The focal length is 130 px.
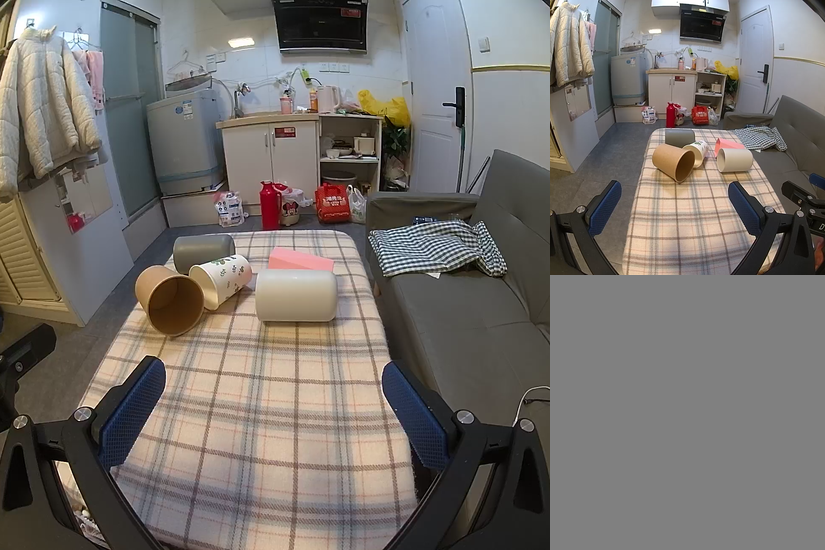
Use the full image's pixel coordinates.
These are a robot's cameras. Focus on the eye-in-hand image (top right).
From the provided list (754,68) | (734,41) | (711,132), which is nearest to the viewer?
(711,132)

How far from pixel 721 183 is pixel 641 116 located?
71.89 inches

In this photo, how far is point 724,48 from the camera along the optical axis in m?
1.936

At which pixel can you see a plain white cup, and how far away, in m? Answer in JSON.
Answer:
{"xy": [734, 160], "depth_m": 0.350}

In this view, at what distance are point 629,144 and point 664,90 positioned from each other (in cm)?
99.0

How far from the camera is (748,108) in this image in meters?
1.845

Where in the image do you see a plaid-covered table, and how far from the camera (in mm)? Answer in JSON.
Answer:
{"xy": [690, 212], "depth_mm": 259}

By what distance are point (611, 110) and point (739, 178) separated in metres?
2.013

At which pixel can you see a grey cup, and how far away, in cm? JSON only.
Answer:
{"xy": [679, 137], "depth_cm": 44.0}

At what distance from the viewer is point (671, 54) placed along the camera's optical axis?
6.410 feet

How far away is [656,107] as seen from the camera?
1.985 metres

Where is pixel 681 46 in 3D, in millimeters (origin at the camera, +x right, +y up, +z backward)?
(-65, 1615, -1889)

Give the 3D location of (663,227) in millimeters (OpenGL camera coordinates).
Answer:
(-45, -183, -217)

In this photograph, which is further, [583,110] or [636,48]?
[636,48]

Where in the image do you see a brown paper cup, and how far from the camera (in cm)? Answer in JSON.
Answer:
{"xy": [673, 161], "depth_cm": 29.9}

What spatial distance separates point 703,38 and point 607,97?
73.56 inches

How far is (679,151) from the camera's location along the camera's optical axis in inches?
12.48

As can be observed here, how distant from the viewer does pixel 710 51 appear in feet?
6.431

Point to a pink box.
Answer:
(728, 146)

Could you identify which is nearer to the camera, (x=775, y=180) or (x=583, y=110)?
(x=775, y=180)

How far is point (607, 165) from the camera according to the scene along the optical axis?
40.85 inches

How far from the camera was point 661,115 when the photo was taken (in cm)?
206.1
